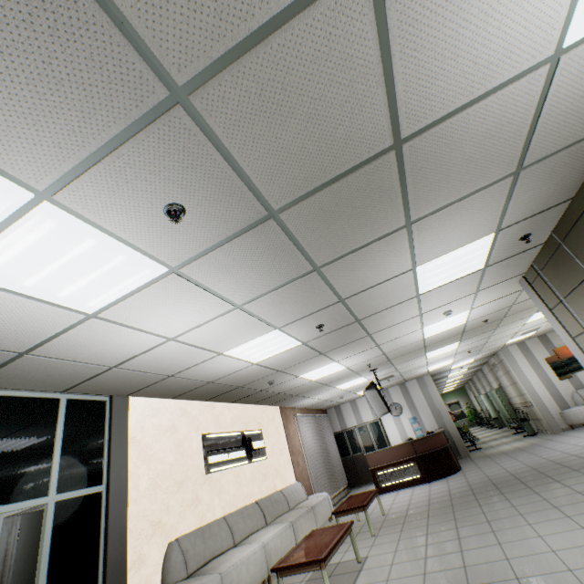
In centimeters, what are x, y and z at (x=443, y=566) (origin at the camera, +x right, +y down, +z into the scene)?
(197, 355, 378)

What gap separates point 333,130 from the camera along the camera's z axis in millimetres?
1801

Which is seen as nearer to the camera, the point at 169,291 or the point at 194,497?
the point at 169,291

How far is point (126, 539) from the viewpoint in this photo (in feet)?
13.2

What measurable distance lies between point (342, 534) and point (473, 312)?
15.8 feet

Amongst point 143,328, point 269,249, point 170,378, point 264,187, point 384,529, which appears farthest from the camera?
point 384,529

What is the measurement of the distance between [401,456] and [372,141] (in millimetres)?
10220

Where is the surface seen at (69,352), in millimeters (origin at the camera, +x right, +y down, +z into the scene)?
(-2464, 673, 3238)

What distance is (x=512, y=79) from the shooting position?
184cm

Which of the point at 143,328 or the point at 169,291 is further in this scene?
the point at 143,328

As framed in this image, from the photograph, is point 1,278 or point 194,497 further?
point 194,497

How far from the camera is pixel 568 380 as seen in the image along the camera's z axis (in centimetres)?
1098

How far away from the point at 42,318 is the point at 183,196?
6.12 feet

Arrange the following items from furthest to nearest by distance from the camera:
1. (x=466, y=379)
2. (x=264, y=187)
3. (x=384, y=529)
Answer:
(x=466, y=379) → (x=384, y=529) → (x=264, y=187)

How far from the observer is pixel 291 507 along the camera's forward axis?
7426 millimetres

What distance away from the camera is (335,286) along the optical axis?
3570 millimetres

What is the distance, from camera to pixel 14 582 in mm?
4578

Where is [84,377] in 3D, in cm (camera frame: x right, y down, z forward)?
(-276, 113, 388)

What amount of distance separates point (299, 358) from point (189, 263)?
12.1 feet

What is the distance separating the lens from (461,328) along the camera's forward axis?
23.4 ft

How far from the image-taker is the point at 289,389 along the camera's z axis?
7930 millimetres

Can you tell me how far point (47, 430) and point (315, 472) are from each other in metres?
8.46

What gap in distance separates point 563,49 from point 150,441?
6589 mm
